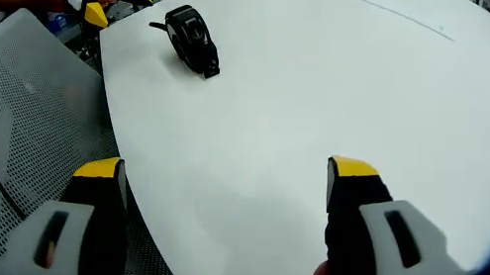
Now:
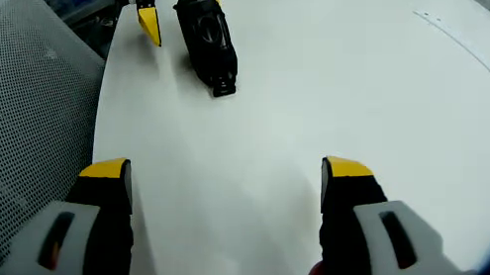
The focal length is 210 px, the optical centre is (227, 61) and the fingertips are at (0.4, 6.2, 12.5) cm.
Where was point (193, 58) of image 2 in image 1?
[184, 54]
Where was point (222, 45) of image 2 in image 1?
[204, 41]
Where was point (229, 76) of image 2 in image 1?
[213, 62]
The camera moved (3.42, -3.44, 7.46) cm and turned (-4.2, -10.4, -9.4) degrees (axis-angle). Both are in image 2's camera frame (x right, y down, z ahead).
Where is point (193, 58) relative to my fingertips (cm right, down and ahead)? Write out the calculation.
Match in image 1: (184, 54)
Lens distortion: small
Without the rotation = (184, 54) rotated by (4.2, 10.4, 9.4) degrees = (225, 35)
Disparity in x = 225 - 193 = 32 px
Pixels from centre = 225 - 227 = -2 px
Depth = (focal length * move right - pixels from centre * move ahead) / disparity = (210 * 3.42 - (-2) * 7.46) / 32 = (718.2 - (-14.92)) / 32 = 733.12 / 32 = 22.9 cm
Right of the camera = (x - centre x) * depth / focal length = (193 - 227) * 22.9 / 210 = -3.7 cm
Down from the camera = (y - centre y) * depth / focal length = (58 - 61) * 22.9 / 210 = -0.3 cm
Offset = (right, down, depth) - fingertips = (-3.7, -0.3, 22.9) - (0.4, 6.2, 12.5) = (-4.1, -6.5, 10.4) cm
Would closing now pinch that exact spot? no
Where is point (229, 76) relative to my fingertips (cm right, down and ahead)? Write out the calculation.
Match in image 1: (213, 62)
Lens distortion: small
Without the rotation = (213, 62) rotated by (4.2, 10.4, 9.4) degrees = (252, 47)
Disparity in y = 47 - 76 = -29 px
Pixels from centre = 47 - 61 = -14 px
Depth = (focal length * move down - pixels from centre * move ahead) / disparity = (210 * (-3.44) - (-14) * 7.46) / (-29) = (-722.4 - (-104.44)) / (-29) = -617.96 / (-29) = 21.3 cm
Right of the camera = (x - centre x) * depth / focal length = (229 - 227) * 21.3 / 210 = 0.2 cm
Down from the camera = (y - centre y) * depth / focal length = (76 - 61) * 21.3 / 210 = 1.5 cm
Offset = (right, down, depth) - fingertips = (0.2, 1.5, 21.3) - (0.4, 6.2, 12.5) = (-0.2, -4.7, 8.8) cm
Would closing now pinch that exact spot? no
